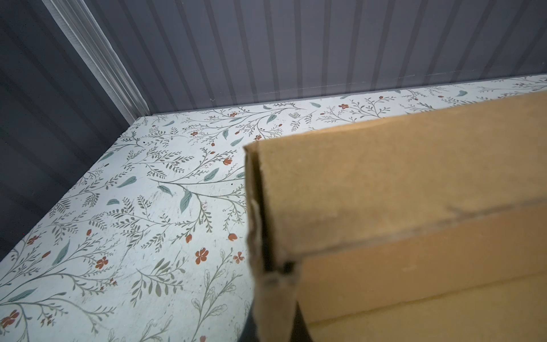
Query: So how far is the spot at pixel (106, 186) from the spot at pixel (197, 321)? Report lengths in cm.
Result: About 28.3 centimeters, straight-line.
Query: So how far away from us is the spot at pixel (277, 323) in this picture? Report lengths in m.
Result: I'd say 0.061 meters.
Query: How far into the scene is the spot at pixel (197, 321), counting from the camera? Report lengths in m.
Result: Roughly 0.182 meters.
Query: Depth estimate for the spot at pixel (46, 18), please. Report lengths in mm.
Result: 351 millimeters, roughly.
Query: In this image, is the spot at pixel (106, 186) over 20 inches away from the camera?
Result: No
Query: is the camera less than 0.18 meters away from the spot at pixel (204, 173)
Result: No
